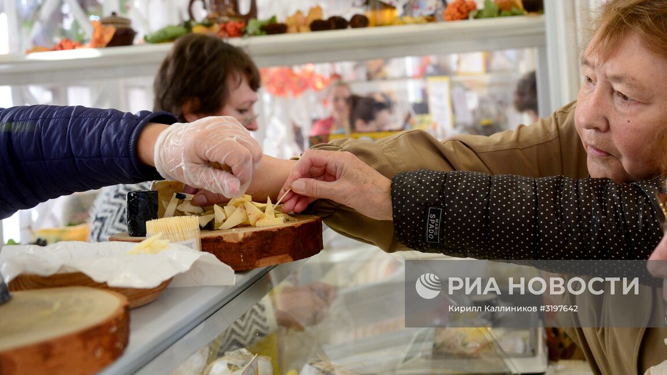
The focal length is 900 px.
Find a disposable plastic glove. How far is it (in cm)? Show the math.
Pixel: (209, 155)
Opposite edges: (155, 148), (259, 161)
Apparent size = sqrt((259 - 155)^2 + (161 - 148)^2) = 105 px
Actual size: about 13.9 cm
Depth = focal length * actual size / apparent size = 900 * 13.9 / 105 = 119.1 cm
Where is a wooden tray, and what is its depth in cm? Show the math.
Pixel: (258, 243)
Opposite edges: (109, 238), (321, 240)
Apparent size = sqrt((321 - 109)^2 + (240 - 238)^2) = 212 px
Actual size: about 26.9 cm
Depth = focal length * actual size / apparent size = 900 * 26.9 / 212 = 114.2 cm
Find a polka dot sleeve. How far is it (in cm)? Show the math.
Pixel: (524, 216)
Opposite edges: (394, 209), (656, 221)
Apparent size = sqrt((656 - 394)^2 + (221 - 209)^2) = 262 px
Actual size: about 35.1 cm
Depth = focal length * actual size / apparent size = 900 * 35.1 / 262 = 120.6 cm
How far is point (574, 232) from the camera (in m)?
1.19
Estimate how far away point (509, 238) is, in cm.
120.7
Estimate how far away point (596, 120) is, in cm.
125.8
